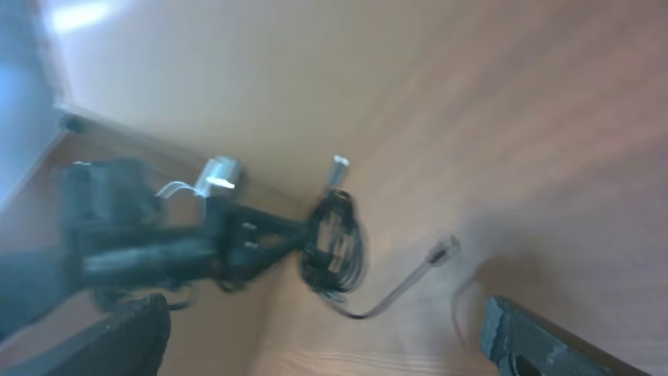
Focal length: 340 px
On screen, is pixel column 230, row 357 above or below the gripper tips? Below.
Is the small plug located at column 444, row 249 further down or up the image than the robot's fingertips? Up.
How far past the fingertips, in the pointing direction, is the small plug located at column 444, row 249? About 218 mm.
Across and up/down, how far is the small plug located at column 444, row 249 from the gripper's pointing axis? Right: 115 mm / down: 130 mm.
